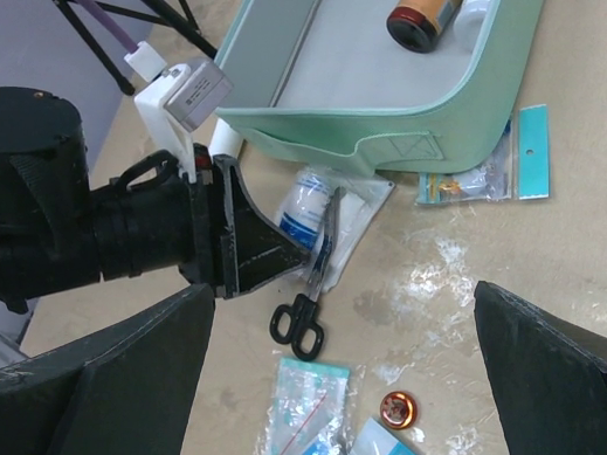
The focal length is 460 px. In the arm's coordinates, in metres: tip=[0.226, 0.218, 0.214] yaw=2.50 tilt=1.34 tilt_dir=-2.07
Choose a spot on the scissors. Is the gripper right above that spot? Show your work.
Scissors: at (301, 312)
Where the gripper would land: (505, 370)
Gap right in the picture: about -0.157 m
Gap up in the picture: about 0.058 m
Picture right, in the arm's axes = (cos(yaw), sin(yaw)) = (cos(2.50), sin(2.50)) = (-0.801, 0.598)
Picture up, in the arm's axes = (-sin(yaw), cos(yaw)) = (-0.598, -0.801)
Move = gap right * picture right + gap up * picture up = -0.157 * (-0.801, 0.598) + 0.058 * (-0.598, -0.801) = (0.091, -0.140) m
Goal = tip + move = (0.226, 0.218) + (0.091, -0.140) = (0.317, 0.078) m
Length of the move = sqrt(0.091^2 + (-0.140)^2) = 0.167 m
Lined up (within 0.02 m)? 0.167 >= 0.02, so no
